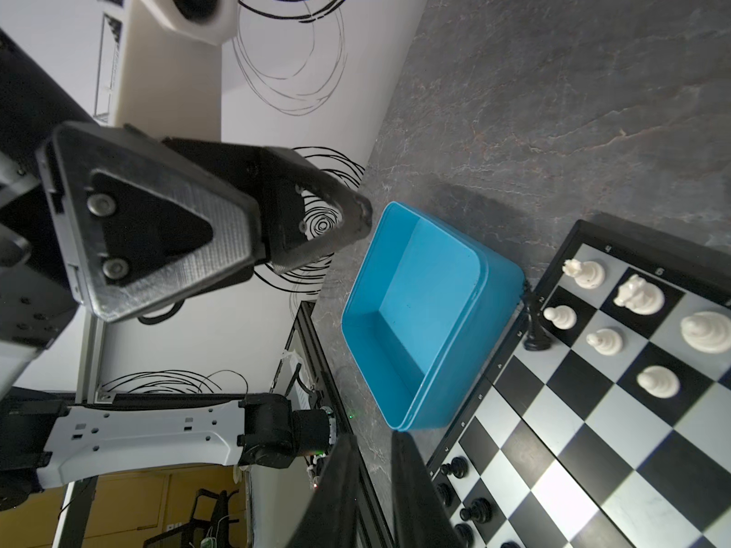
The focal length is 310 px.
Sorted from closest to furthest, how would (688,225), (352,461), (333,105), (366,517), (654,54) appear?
1. (352,461)
2. (688,225)
3. (654,54)
4. (366,517)
5. (333,105)

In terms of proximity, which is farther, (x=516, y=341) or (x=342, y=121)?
(x=342, y=121)

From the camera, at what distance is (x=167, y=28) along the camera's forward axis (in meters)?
0.13

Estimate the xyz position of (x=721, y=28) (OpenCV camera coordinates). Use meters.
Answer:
(0.225, -0.146, 0.188)

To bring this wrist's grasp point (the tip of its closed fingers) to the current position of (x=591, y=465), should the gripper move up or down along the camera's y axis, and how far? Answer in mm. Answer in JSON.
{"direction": "down", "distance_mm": 64}

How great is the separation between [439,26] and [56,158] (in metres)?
0.52

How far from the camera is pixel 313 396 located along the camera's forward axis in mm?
560

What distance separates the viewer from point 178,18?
0.413 feet

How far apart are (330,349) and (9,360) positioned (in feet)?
1.34

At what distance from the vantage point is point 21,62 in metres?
0.15

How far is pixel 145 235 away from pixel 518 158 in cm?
31.0

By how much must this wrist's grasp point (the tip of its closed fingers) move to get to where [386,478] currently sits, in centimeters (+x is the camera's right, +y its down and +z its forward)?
(2.6, 18.6, 28.3)

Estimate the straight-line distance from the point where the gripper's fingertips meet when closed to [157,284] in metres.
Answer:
0.09

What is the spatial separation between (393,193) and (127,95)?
39.4 cm

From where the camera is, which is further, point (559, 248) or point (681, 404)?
point (559, 248)

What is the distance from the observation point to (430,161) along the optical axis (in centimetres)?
42.0

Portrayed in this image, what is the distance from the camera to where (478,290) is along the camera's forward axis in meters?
0.25

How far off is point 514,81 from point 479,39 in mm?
103

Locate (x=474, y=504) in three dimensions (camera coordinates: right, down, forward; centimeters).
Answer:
(8.8, 17.5, 24.7)

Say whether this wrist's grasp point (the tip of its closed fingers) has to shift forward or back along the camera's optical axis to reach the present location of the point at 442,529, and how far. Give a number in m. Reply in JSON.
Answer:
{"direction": "back", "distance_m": 0.036}

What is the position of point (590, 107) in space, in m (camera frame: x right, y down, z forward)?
(0.187, -0.130, 0.248)

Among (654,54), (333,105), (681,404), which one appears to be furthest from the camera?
(333,105)

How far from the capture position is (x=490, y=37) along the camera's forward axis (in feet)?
1.19

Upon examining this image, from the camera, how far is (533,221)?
27.4cm

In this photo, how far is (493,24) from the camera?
36.1 centimetres

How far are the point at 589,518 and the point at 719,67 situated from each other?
275mm
